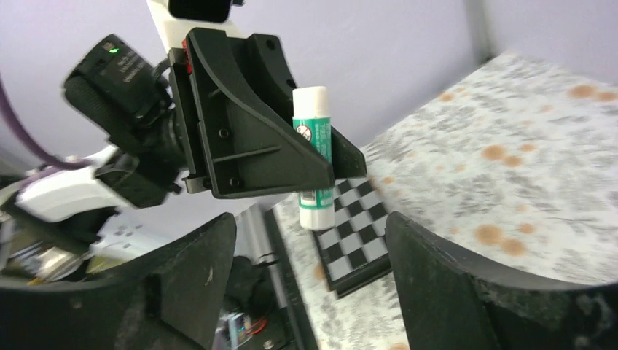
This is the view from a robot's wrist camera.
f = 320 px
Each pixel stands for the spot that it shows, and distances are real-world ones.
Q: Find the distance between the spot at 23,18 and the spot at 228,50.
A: About 57 cm
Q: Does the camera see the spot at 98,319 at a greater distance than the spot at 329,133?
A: No
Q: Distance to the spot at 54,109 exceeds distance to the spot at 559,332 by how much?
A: About 55 cm
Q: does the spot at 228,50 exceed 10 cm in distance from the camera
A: Yes
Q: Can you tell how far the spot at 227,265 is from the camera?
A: About 13 cm
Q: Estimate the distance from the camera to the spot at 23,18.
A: About 51 cm
